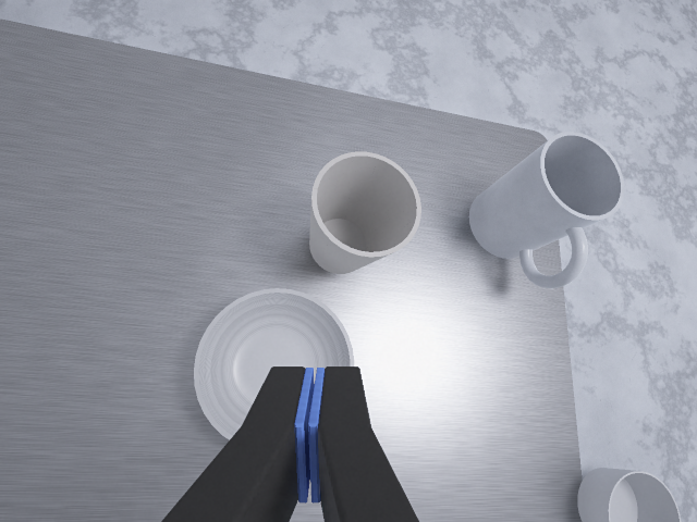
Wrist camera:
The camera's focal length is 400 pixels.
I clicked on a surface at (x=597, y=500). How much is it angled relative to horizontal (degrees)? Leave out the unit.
83
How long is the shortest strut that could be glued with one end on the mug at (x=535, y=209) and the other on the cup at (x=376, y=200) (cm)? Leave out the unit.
8.7
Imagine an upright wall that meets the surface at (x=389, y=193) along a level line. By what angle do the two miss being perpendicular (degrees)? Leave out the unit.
83
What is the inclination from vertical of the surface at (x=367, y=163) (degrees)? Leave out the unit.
7
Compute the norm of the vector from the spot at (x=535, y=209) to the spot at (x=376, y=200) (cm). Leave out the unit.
11.2
